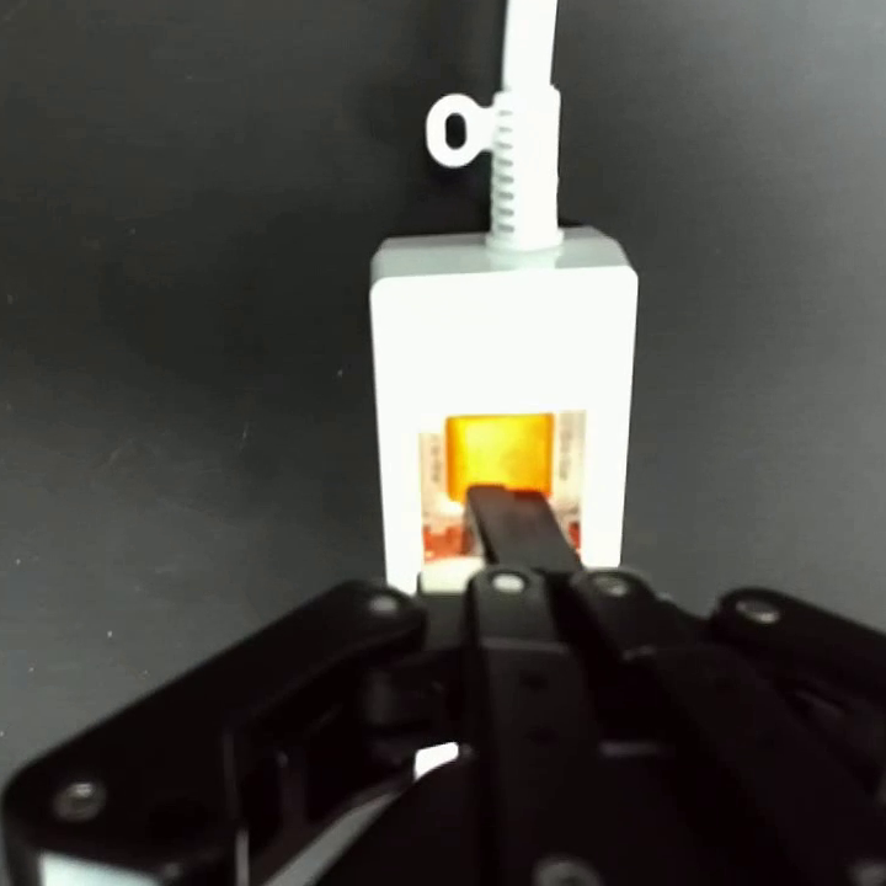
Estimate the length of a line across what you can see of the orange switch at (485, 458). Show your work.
Actual span ≈ 2.1 cm
Edge pixels: (447, 460), (552, 456)
Apparent span = √((552 − 447)² + (460 − 456)²) = 105 px
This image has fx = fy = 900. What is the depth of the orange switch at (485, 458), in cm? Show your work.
Distance from the camera = focal length × actual span / apparent span = 900 × 2.1 / 105 = 18.0 cm
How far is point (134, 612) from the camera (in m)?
0.254
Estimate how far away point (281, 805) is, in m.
0.104
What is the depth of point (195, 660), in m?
0.260
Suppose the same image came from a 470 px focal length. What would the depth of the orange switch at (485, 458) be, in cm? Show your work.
Distance from the camera = focal length × actual span / apparent span = 470 × 2.1 / 105 = 9.4 cm
